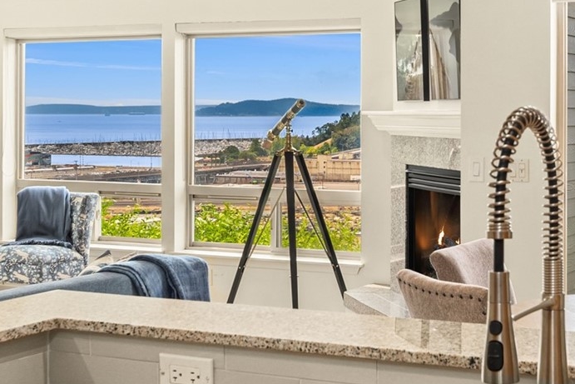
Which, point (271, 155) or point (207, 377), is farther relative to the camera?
point (271, 155)

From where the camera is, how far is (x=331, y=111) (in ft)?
23.7

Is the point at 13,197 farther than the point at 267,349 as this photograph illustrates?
Yes

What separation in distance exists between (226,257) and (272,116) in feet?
3.43

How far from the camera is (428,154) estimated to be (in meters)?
6.22

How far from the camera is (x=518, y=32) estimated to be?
16.5 ft

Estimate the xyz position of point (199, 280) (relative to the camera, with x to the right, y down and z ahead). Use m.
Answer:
(-0.40, 0.41, 4.91)

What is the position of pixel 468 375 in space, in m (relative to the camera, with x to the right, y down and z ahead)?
(0.28, 0.28, 1.58)

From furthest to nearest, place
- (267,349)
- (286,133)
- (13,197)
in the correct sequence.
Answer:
(13,197) → (286,133) → (267,349)

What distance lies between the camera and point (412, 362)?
5.30 feet

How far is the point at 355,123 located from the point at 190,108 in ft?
4.26

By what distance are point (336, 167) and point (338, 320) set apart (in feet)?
17.5

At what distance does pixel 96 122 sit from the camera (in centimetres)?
812

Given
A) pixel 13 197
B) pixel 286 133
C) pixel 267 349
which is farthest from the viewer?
pixel 13 197

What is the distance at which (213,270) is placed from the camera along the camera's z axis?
24.6ft

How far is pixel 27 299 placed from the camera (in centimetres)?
217

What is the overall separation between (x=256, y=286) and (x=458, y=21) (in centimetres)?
265

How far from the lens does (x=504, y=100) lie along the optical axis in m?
5.08

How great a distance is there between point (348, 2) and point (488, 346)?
581cm

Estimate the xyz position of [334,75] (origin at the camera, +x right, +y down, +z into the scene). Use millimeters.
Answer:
(331, -805, 7211)

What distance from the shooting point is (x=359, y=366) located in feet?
5.50

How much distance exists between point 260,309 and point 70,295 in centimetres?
41

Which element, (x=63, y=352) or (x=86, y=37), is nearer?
(x=63, y=352)
